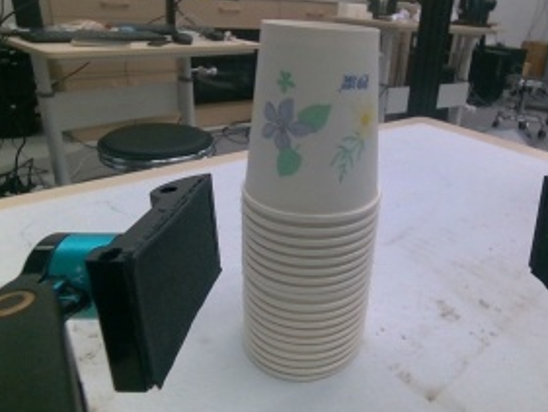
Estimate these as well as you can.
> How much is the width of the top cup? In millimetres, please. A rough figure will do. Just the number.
56
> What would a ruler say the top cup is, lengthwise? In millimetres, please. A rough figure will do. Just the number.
80
